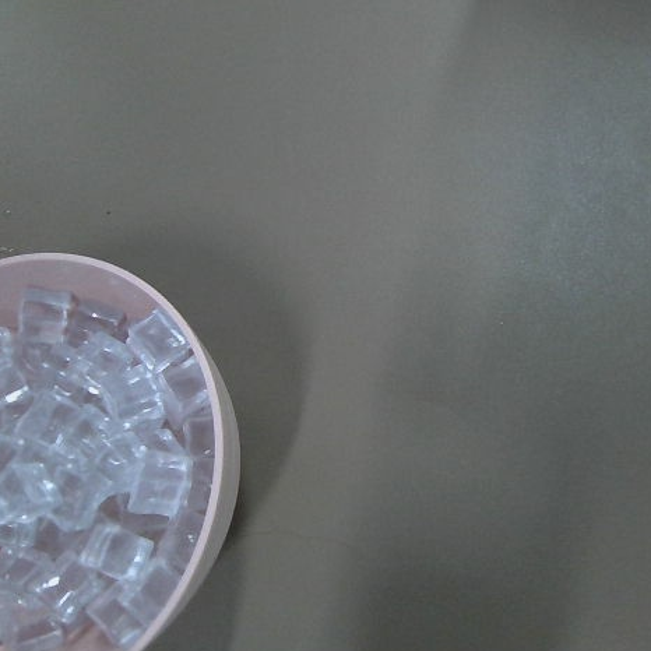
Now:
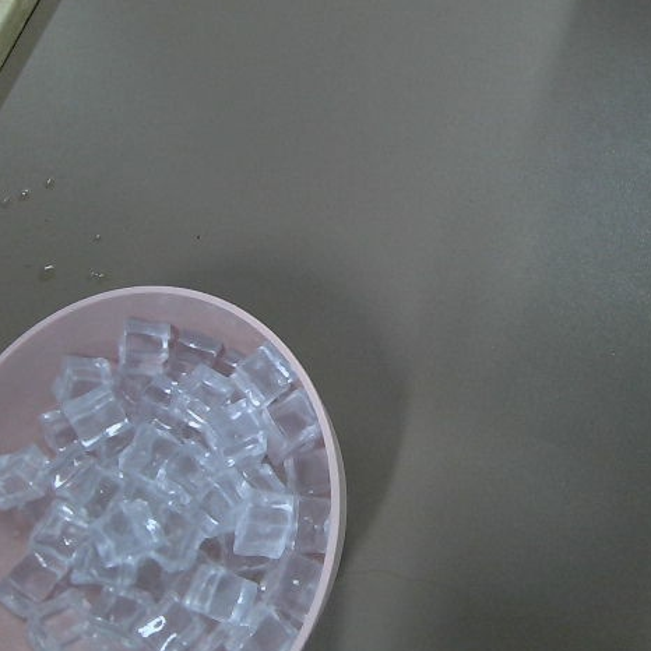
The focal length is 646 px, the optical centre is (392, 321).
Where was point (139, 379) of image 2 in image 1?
[39, 347]
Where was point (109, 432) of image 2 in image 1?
[9, 399]
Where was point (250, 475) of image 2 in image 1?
[147, 438]
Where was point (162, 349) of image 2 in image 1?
[62, 317]
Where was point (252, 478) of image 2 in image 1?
[148, 441]
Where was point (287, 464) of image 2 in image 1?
[184, 428]
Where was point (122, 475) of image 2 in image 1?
[22, 441]
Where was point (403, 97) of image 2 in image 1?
[312, 79]
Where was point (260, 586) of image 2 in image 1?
[157, 544]
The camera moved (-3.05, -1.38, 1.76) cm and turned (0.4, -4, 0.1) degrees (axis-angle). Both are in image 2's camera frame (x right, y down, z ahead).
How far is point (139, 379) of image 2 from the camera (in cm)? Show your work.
Same point in image 1: (39, 347)
Lens distortion: small
Without the rotation = (39, 347) rotated by (-0.4, 4, -0.1) degrees = (95, 351)
Disparity in x = 95 - 139 = -44 px
Pixels from centre = 95 - 392 = -297 px
Depth = (focal length · move right - pixels from centre · move ahead) / disparity = (646 · (-3.05) - (-297) · 1.76) / (-44) = (-1970.3 - (-522.72)) / (-44) = -1447.58 / (-44) = 32.9 cm
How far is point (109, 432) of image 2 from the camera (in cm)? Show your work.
Same point in image 1: (9, 399)
Lens distortion: small
Without the rotation = (9, 399) rotated by (-0.4, 4, -0.1) degrees = (67, 401)
Disparity in x = 67 - 109 = -42 px
Pixels from centre = 67 - 392 = -325 px
Depth = (focal length · move right - pixels from centre · move ahead) / disparity = (646 · (-3.05) - (-325) · 1.76) / (-42) = (-1970.3 - (-572)) / (-42) = -1398.3 / (-42) = 33.3 cm
